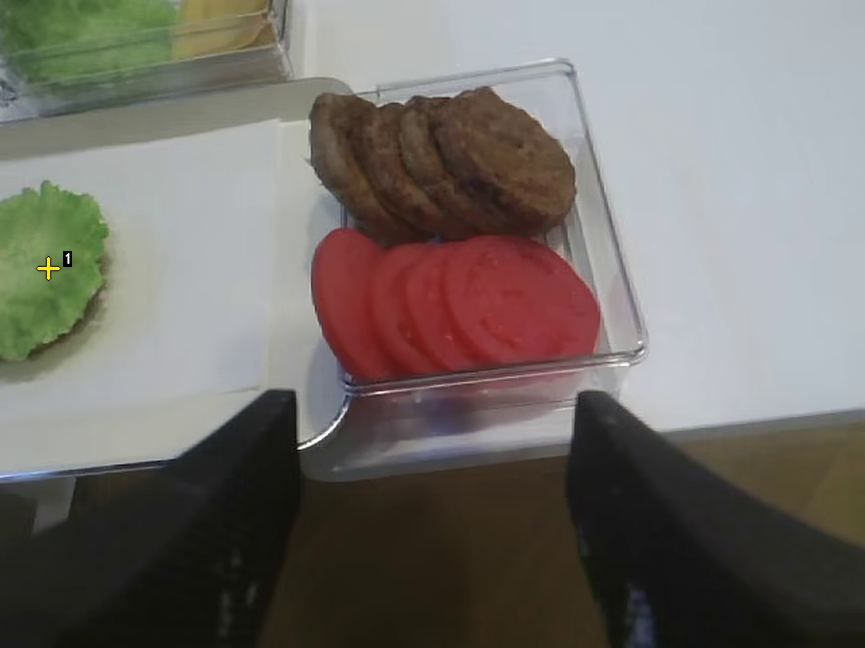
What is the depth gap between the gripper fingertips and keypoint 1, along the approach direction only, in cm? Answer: Approx. 25.1 centimeters.
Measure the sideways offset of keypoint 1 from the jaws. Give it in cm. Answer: 21.5 centimeters to the left.
